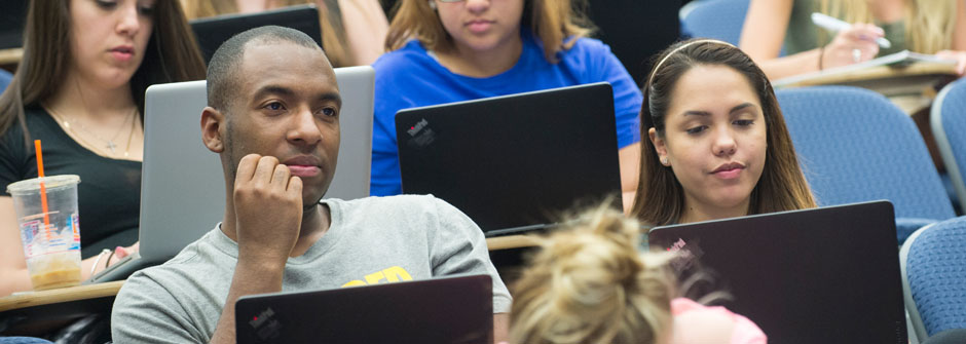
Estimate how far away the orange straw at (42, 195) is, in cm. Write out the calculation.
Opposite edges: (37, 139), (48, 238)
Real span ~ 14.7 cm
Span in the image = sqrt((48 - 37)**2 + (238 - 139)**2) = 100 px
Focal length ~ 3550 px
Depth = focal length * real span / span in the image = 3550 * 14.7 / 100 = 521.9 cm
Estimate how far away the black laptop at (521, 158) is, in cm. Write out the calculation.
Opposite edges: (400, 181), (619, 149)
Real span ~ 33.1 cm
Span in the image = sqrt((619 - 400)**2 + (181 - 149)**2) = 221 px
Depth = focal length * real span / span in the image = 3550 * 33.1 / 221 = 531.7 cm
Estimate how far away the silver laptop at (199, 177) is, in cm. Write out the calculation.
Opposite edges: (142, 164), (370, 164)
Real span ~ 33.4 cm
Span in the image = 370 - 142 = 228 px
Depth = focal length * real span / span in the image = 3550 * 33.4 / 228 = 520.0 cm
